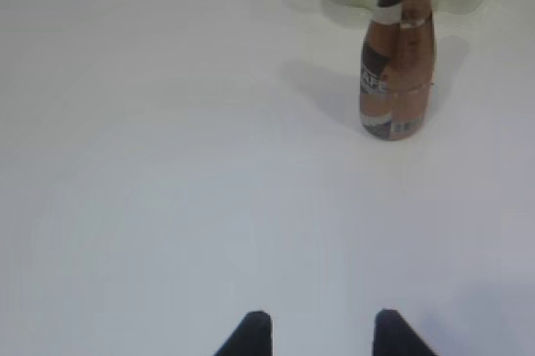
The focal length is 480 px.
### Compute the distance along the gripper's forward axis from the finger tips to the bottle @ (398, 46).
264 millimetres.

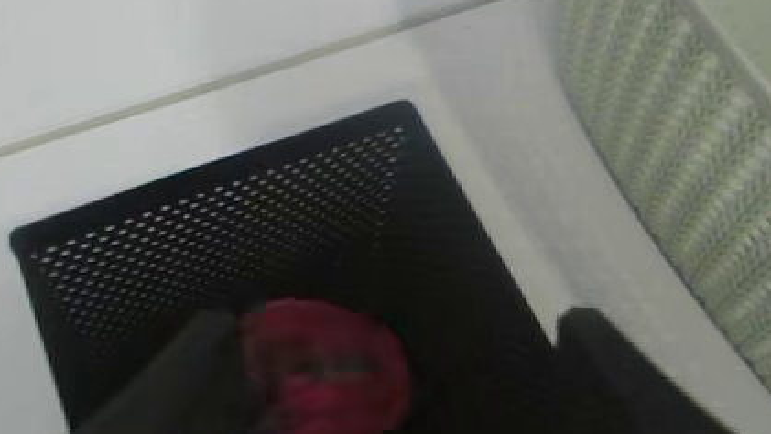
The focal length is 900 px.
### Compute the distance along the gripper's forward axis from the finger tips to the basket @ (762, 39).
222 millimetres.

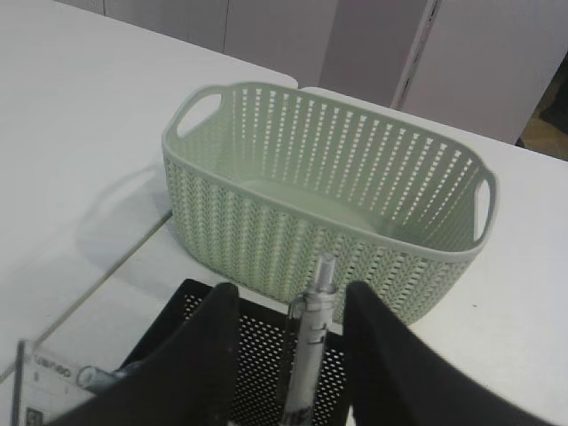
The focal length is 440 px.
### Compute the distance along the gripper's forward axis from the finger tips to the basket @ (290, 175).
286 millimetres.

